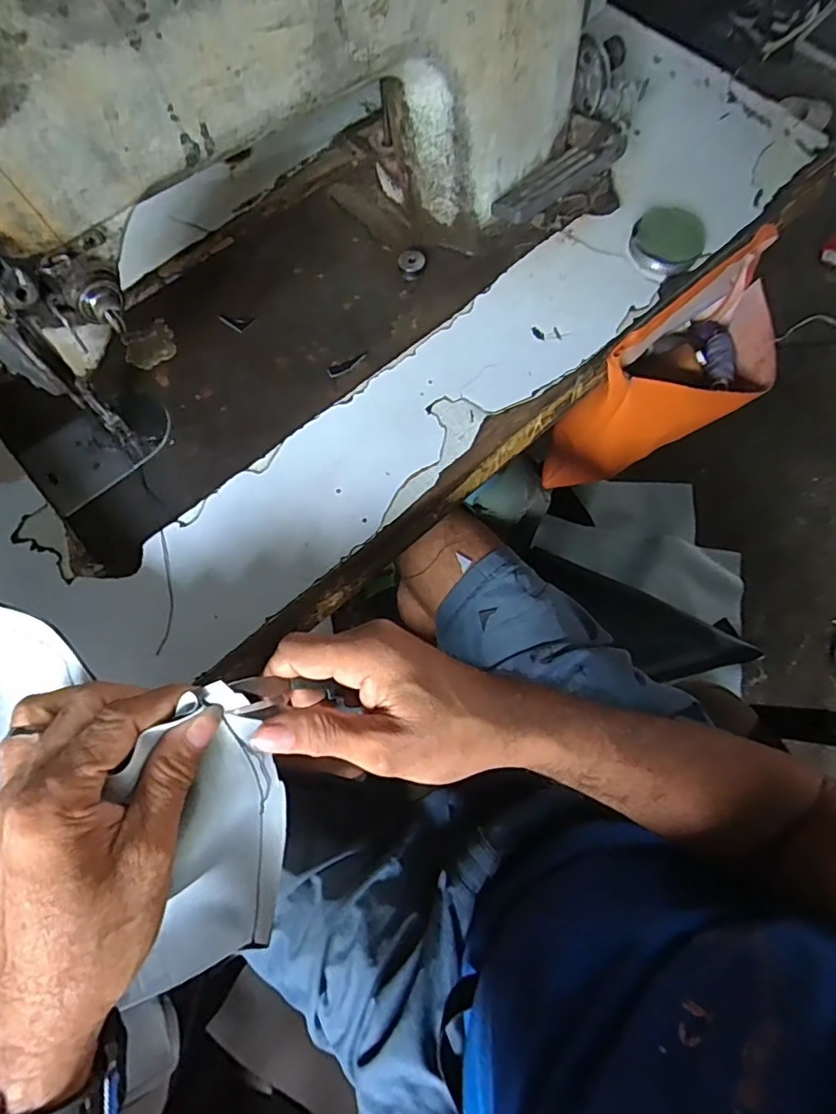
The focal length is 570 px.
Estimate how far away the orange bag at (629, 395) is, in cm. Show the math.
Opposite edges: (775, 225), (547, 489)
Actual span ≈ 31.7 cm
Span in the image = sqrt((775 - 547)^2 + (489 - 225)^2) = 349 px
Depth = focal length * actual span / span in the image = 570 * 31.7 / 349 = 51.8 cm
